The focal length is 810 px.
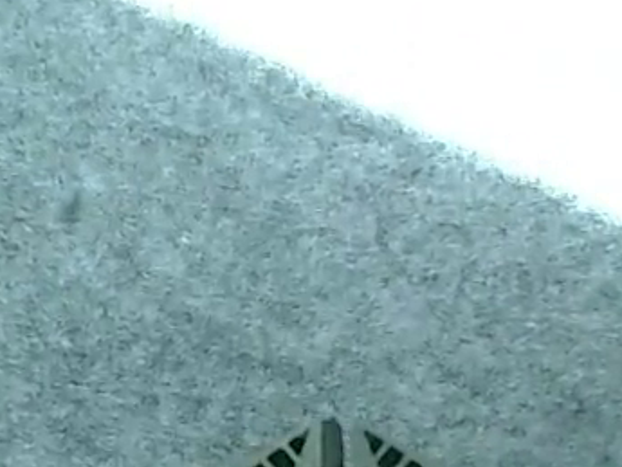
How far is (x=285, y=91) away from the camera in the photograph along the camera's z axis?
18.4 centimetres

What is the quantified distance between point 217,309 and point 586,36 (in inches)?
4.13

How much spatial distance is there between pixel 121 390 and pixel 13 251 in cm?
4.3

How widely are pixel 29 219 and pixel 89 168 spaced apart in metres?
0.020

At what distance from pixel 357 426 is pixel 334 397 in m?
0.010

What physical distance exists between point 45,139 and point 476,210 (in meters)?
0.099

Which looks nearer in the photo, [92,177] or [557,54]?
[557,54]

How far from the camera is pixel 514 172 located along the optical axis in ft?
0.597

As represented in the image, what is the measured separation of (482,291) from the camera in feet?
0.626

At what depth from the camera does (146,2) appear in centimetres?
18.2

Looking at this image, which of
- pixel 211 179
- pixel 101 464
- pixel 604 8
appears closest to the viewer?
pixel 604 8

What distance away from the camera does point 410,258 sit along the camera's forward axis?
191 millimetres

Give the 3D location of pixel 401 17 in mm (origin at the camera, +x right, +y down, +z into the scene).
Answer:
(19, -45, 176)

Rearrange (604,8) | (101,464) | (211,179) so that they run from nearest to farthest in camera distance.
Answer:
(604,8) < (211,179) < (101,464)

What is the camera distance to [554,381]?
0.639ft

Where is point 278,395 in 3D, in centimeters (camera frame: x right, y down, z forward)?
(-0.8, 4.1, 20.6)

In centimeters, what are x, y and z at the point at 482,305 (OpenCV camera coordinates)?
(4.1, 1.7, 19.2)

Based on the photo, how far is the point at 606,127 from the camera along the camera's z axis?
17.6 cm

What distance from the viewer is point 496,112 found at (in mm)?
179

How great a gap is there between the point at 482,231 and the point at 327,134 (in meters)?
0.042

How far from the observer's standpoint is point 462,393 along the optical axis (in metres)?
0.199

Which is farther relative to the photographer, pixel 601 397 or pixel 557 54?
pixel 601 397
